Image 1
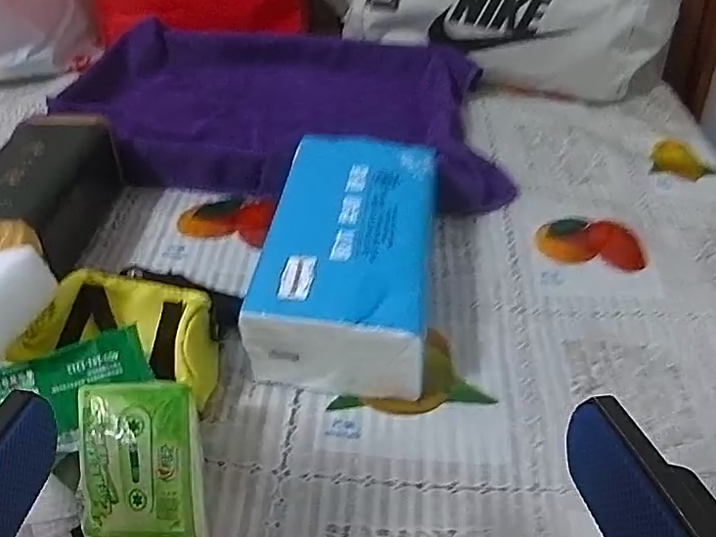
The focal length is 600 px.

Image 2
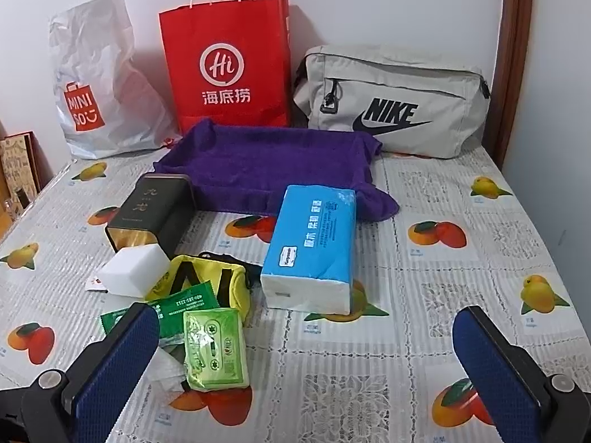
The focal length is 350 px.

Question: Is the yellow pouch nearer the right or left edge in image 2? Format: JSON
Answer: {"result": "left"}

